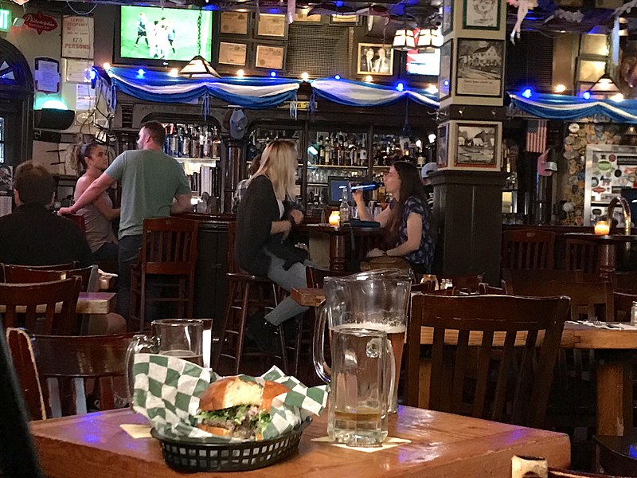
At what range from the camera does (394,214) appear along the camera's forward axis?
5.69 meters

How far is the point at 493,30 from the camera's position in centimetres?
631

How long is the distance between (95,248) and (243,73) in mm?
4228

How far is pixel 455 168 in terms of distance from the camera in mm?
6273

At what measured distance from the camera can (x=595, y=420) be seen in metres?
2.79

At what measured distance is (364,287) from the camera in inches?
53.8

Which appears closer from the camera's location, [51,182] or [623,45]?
[51,182]

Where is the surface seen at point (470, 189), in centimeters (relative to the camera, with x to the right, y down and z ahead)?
(115, -38, 630)

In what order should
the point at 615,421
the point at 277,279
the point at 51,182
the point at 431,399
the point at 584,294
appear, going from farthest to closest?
the point at 277,279 > the point at 51,182 > the point at 584,294 > the point at 615,421 > the point at 431,399

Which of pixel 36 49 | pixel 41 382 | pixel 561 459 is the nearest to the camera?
pixel 561 459

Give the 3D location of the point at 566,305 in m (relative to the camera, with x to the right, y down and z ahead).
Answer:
(0.59, 0.16, 1.98)

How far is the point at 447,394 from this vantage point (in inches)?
106

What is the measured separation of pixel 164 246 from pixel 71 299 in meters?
3.68

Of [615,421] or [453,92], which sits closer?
[615,421]

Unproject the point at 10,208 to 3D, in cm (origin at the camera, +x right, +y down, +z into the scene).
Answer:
(-378, -38, 1025)

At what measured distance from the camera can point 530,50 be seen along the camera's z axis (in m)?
11.0

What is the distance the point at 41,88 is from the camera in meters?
10.4

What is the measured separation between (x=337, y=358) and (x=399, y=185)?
176 inches

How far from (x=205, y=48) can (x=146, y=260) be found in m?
4.72

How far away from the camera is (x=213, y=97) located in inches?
381

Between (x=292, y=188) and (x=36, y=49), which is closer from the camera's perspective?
(x=292, y=188)

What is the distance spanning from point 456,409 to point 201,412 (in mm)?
1137

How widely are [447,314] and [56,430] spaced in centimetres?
100
